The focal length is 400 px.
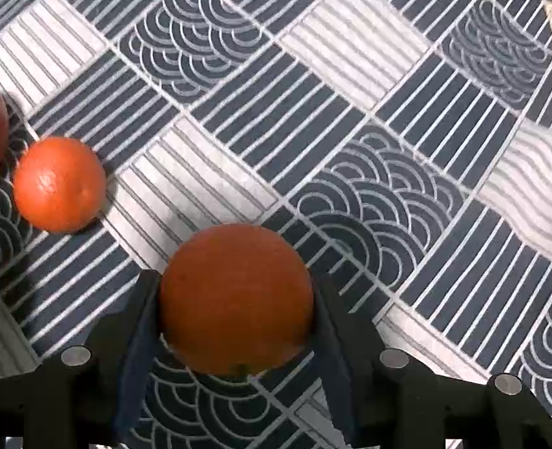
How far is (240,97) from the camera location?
0.215m

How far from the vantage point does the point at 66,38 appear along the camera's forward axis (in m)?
0.213

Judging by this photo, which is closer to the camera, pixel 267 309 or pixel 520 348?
pixel 267 309

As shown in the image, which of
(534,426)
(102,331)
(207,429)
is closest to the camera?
(534,426)

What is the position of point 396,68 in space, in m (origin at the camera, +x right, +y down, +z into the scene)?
(0.076, -0.093, 0.224)

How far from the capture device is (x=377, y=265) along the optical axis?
189mm

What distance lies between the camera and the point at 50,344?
16.5 cm

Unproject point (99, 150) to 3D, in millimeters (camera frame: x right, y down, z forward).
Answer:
(-98, -40, 203)

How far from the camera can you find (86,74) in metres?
0.213

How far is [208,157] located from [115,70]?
0.280 ft

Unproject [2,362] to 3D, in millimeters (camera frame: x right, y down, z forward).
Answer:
(-133, 74, 157)

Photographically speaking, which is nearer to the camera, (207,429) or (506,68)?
(207,429)

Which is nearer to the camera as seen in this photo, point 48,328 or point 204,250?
point 204,250

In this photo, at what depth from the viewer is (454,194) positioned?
0.201 metres

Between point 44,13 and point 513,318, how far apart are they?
34.0 centimetres

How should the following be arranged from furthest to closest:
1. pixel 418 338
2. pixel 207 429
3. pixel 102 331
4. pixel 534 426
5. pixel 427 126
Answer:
pixel 427 126, pixel 418 338, pixel 207 429, pixel 102 331, pixel 534 426

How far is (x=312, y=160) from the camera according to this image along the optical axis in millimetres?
207

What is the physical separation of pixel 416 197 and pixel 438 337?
0.073 metres

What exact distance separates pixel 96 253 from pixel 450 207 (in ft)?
0.605

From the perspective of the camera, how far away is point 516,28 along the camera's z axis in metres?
0.226

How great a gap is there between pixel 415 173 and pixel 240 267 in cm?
14.1

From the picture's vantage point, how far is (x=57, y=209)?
16.0 centimetres

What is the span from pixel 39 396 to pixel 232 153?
6.41 inches
